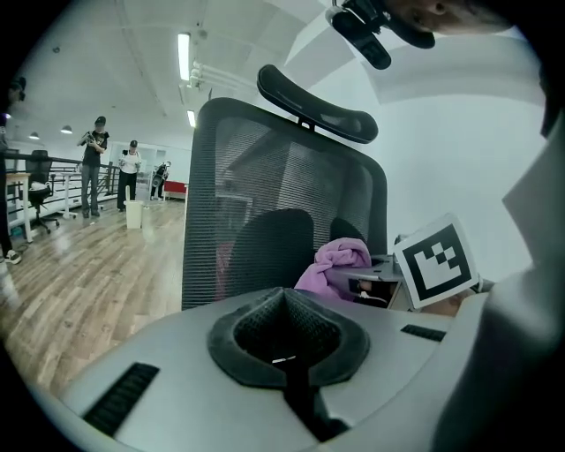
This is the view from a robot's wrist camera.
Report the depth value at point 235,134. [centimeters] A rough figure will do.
about 21 cm
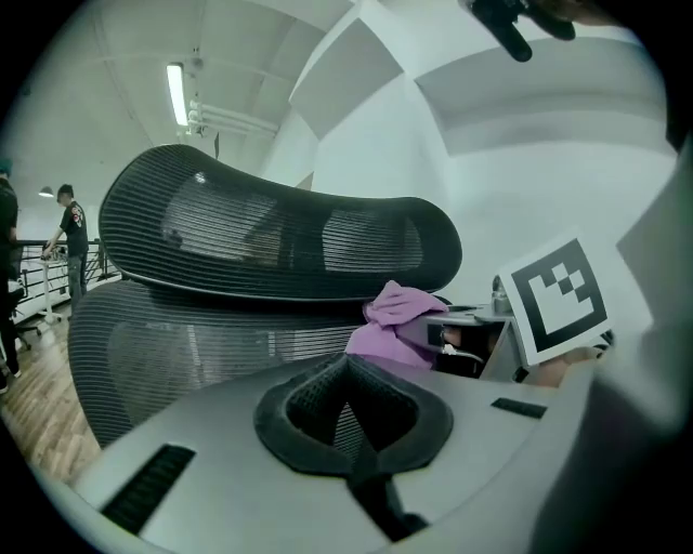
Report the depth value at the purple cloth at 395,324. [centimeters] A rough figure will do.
about 15 cm
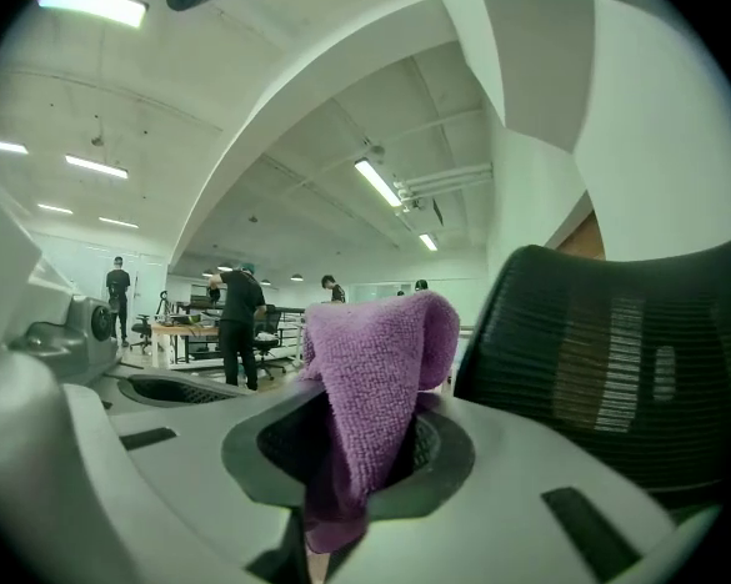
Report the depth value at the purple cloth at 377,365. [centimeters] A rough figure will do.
about 7 cm
